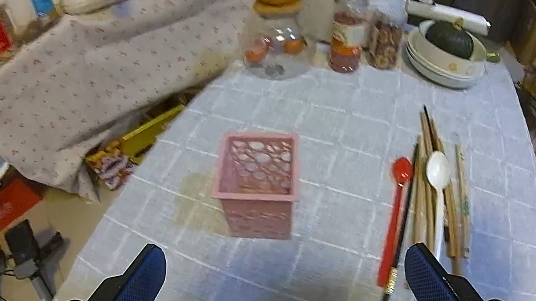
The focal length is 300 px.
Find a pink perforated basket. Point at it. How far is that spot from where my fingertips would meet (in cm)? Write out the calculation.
Where the fingertips would meet: pixel (286, 243), depth ~ 13.1 cm
Pink perforated basket: pixel (256, 176), depth ~ 33.5 cm
Ahead = object depth - fingertip depth = 33.5 - 13.1 = 20.4 cm
Right of the fingertips ~ -3.4 cm
Down from the fingertips ~ -2.4 cm
Straight-line distance = sqrt(ahead**2 + right**2 + down**2) = sqrt(20.4**2 + (-3.4)**2 + (-2.4)**2) = 20.8 cm
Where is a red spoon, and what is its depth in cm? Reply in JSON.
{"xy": [402, 167], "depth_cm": 38.4}
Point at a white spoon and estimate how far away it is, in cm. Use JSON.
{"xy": [439, 169], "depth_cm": 36.0}
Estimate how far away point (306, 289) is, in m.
0.30
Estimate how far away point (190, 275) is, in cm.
30.3
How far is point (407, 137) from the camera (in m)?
0.42
